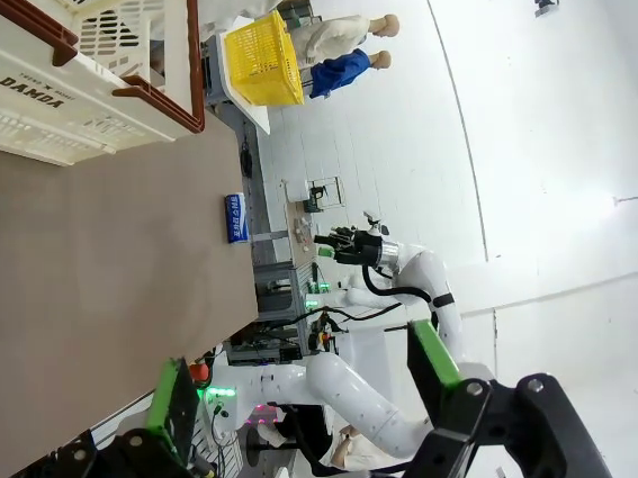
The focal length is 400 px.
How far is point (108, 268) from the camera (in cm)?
55.2
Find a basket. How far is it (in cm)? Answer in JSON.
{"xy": [261, 54], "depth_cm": 141.2}
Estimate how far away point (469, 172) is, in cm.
433.7
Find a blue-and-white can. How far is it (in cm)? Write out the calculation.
Pixel: (236, 215)
Opposite edges: (233, 193), (239, 242)
Apparent size = sqrt((239 - 233)^2 + (242 - 193)^2) = 49 px
True size ≈ 13.5 cm
Distance = focal length * true size / apparent size = 400 * 13.5 / 49 = 110.2 cm
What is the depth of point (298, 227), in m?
3.286
